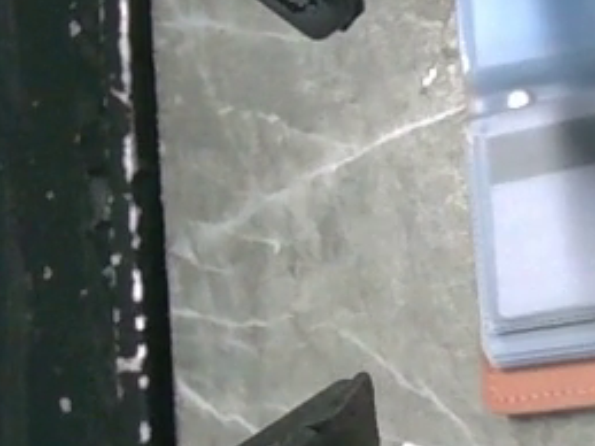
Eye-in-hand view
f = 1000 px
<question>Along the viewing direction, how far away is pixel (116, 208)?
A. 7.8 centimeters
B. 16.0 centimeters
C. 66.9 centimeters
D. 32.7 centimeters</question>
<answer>D. 32.7 centimeters</answer>
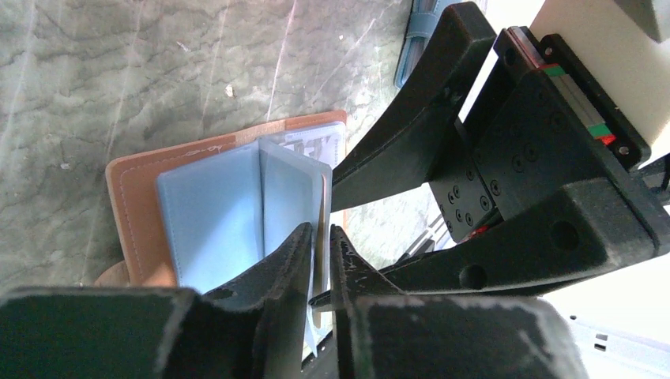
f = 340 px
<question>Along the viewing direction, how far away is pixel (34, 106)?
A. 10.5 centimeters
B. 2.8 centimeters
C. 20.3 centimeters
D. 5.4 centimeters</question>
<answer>A. 10.5 centimeters</answer>
